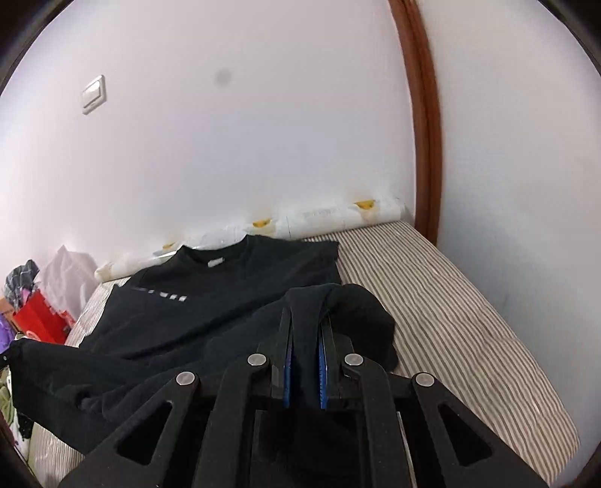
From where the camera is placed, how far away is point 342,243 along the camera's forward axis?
47.5 cm

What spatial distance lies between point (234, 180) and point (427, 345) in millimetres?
476

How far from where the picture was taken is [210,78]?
0.362 meters

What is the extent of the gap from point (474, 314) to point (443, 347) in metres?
0.083

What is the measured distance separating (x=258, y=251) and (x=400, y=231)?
1.006ft

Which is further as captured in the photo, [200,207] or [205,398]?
[200,207]

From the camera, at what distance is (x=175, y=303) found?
1.176 ft

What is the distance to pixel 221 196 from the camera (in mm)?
493

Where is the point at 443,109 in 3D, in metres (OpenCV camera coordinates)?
(0.329, -0.338, 0.391)

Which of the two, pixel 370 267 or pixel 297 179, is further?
pixel 297 179

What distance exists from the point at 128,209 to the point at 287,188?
0.416 meters

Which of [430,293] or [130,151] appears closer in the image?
[430,293]

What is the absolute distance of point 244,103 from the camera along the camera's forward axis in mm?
405

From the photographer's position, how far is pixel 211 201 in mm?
494

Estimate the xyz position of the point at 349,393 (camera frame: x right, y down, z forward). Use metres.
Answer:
(0.016, 0.047, 0.066)

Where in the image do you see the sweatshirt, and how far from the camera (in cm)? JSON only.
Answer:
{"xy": [225, 293], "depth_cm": 36.0}

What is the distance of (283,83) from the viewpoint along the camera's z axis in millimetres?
395

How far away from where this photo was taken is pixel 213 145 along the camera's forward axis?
43.7cm
